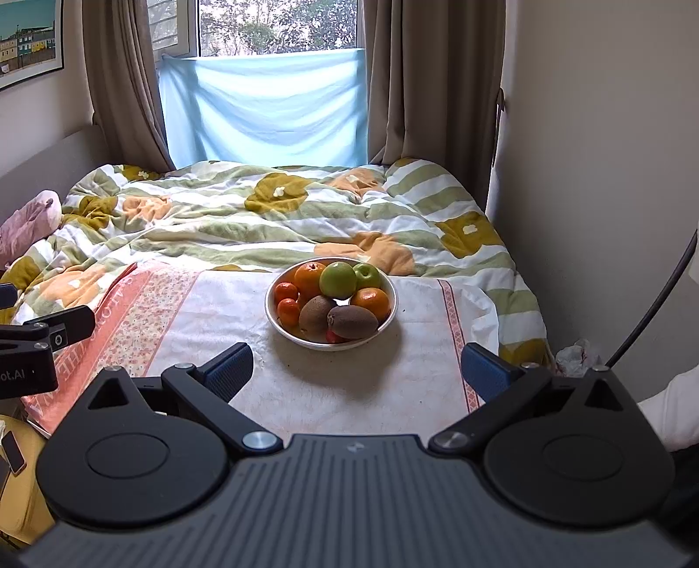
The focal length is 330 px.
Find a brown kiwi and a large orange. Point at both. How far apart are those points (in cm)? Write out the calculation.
Brown kiwi: pixel (350, 322), depth ≈ 41.3 cm
Large orange: pixel (372, 298), depth ≈ 45.8 cm
Offset across the image ≈ 4.1 cm
Depth offset = 45.8 - 41.3 = 4.5 cm
Total distance = sqrt(offset across the image^2 + depth offset^2) = sqrt(4.1^2 + 4.5^2) = 6.1 cm
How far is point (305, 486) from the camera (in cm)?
4.5
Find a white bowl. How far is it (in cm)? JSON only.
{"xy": [270, 308], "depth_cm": 46.5}
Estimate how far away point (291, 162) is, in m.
1.66
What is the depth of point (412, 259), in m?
0.90
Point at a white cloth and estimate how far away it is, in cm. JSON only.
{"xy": [401, 383], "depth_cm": 40.4}
